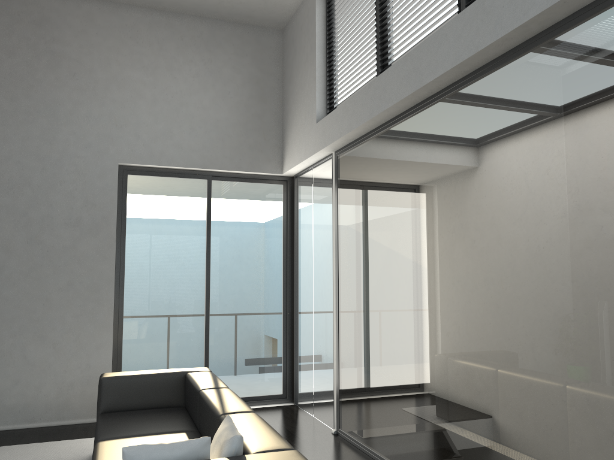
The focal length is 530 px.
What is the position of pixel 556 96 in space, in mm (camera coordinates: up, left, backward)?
(656, -1225, -2615)

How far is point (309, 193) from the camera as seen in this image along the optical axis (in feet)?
19.5

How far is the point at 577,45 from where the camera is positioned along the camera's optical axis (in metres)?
2.50

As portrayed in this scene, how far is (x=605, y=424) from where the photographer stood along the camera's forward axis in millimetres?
2296

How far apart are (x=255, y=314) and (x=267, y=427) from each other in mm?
3474

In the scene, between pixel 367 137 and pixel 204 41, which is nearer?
pixel 367 137

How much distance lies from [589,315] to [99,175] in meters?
4.87

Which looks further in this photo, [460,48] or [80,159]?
[80,159]

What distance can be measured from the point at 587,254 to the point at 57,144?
5.08 m

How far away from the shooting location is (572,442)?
8.06 ft

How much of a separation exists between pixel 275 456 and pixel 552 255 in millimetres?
1622

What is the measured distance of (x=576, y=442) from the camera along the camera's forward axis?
2.44m

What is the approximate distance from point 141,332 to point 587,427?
15.0ft

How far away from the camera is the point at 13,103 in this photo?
5.44 meters

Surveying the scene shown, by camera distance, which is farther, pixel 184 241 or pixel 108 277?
pixel 184 241

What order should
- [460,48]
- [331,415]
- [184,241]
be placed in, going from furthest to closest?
[184,241] → [331,415] → [460,48]

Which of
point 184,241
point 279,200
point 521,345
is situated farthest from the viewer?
point 279,200

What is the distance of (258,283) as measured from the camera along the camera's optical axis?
6279mm

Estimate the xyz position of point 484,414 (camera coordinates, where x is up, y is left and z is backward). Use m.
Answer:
(-1.06, -1.01, -3.04)

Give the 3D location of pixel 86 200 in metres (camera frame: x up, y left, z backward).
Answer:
(0.31, 2.32, -5.60)

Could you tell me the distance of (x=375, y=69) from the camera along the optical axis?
4.50m

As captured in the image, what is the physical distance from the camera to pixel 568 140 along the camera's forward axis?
254cm

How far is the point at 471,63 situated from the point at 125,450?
271 centimetres
